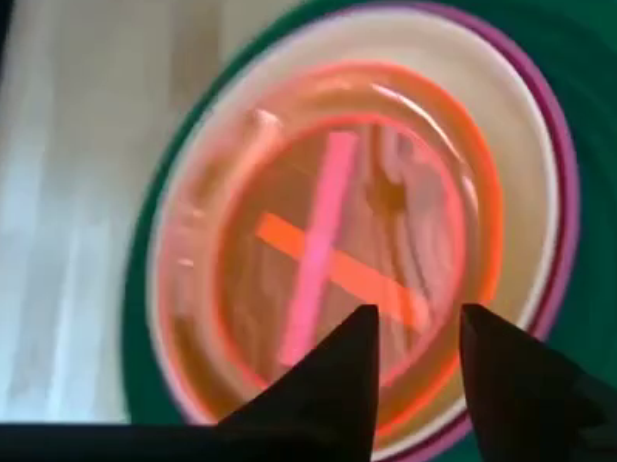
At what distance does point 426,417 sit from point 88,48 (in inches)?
16.53

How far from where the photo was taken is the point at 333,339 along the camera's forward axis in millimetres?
86

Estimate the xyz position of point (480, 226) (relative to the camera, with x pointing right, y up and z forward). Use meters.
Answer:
(0.060, 0.002, 0.168)

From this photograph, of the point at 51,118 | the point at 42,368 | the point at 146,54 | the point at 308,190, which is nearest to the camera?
the point at 308,190

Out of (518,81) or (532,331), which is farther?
(518,81)

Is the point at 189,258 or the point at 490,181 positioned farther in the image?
the point at 189,258

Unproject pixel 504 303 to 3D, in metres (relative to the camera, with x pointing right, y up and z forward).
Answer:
(0.061, -0.023, 0.150)

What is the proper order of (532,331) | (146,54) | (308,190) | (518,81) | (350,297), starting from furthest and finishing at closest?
(146,54) → (308,190) → (350,297) → (518,81) → (532,331)

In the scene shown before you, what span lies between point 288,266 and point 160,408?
0.082m

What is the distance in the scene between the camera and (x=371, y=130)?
0.695 ft

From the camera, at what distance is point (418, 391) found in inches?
6.25

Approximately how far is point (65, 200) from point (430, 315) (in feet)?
1.044

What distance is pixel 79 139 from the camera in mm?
408

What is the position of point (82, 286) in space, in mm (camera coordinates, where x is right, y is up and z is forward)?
(-148, -37, 351)

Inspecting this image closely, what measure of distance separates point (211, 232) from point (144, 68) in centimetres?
20.0

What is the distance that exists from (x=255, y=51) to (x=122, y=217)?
6.32 inches

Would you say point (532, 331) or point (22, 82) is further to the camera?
point (22, 82)

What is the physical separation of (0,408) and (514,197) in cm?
37.0

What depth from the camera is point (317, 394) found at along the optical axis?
0.215 feet

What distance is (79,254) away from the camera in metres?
0.364

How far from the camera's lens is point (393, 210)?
19.7cm

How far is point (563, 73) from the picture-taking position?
16.9 centimetres

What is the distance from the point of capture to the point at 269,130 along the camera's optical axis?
0.238 m
